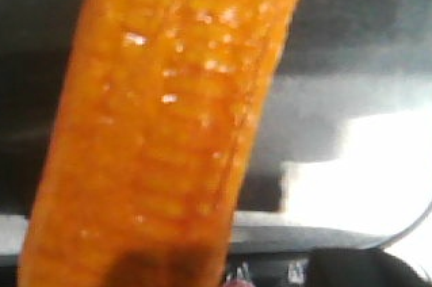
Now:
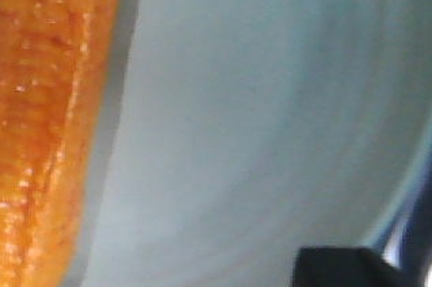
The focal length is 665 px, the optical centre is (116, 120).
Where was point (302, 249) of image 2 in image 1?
on the gripper
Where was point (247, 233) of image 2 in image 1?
out of view
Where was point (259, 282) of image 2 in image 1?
out of view
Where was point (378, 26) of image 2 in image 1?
out of view
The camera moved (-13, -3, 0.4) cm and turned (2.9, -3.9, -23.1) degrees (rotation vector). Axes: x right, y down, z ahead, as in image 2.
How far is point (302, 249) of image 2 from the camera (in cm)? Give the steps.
Match in image 1: it moves with the camera, so can't triangulate
Depth by eye ≈ 10.8 cm
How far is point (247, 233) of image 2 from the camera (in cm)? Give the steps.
Match in image 1: out of view, so can't triangulate
Depth by eye ≈ 19.3 cm
